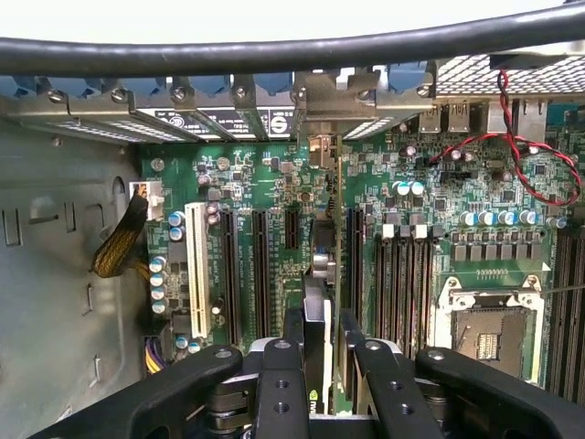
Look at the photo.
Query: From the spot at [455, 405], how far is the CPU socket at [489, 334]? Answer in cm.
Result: Approx. 18 cm
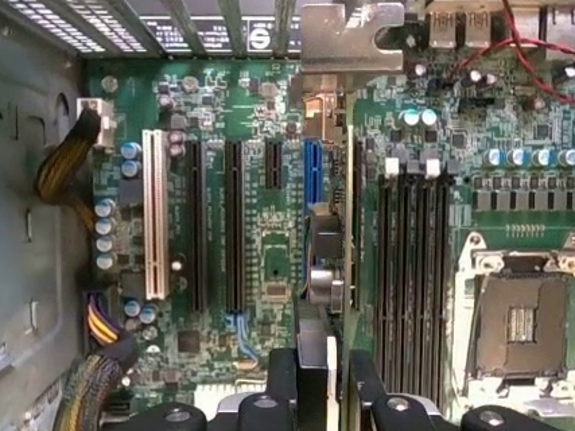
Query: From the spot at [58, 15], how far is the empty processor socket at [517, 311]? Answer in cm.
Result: Approx. 26 cm
